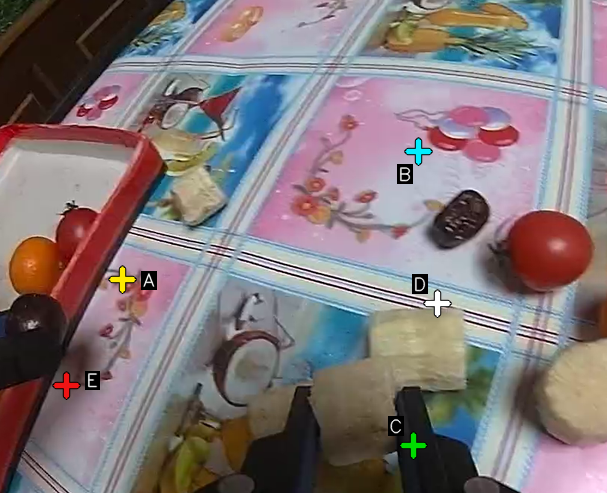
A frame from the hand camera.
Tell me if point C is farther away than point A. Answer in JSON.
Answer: {"result": false}
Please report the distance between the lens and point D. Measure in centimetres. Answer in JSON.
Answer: {"result_cm": 17}
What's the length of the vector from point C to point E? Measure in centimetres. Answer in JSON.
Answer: {"result_cm": 20}
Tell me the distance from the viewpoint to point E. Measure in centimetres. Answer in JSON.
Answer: {"result_cm": 21}
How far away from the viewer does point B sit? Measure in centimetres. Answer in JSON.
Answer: {"result_cm": 22}
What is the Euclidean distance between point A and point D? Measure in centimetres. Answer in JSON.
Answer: {"result_cm": 16}
